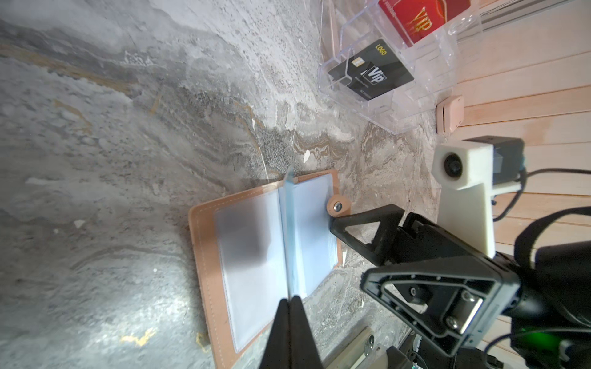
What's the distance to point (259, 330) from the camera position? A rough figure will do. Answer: 15 cm
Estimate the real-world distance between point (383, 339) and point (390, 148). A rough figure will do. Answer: 30 cm
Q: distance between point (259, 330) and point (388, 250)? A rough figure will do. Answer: 15 cm
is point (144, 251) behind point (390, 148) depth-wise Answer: No
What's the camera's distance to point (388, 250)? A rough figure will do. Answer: 22 cm
